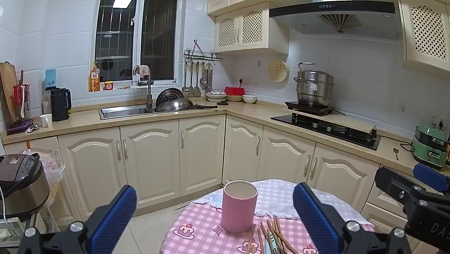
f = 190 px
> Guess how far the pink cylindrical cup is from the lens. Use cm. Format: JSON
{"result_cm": 39.7}
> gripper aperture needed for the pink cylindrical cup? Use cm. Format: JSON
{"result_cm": 7.8}
